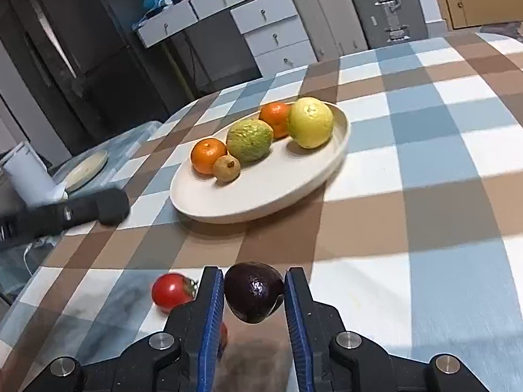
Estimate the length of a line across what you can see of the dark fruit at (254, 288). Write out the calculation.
Actual span ≈ 2.6 cm
Endpoints: (254, 262), (254, 324)
Span in the image = 324 − 262 = 62 px
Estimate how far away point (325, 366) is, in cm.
7.1
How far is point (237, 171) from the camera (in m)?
0.343
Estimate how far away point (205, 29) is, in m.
2.178
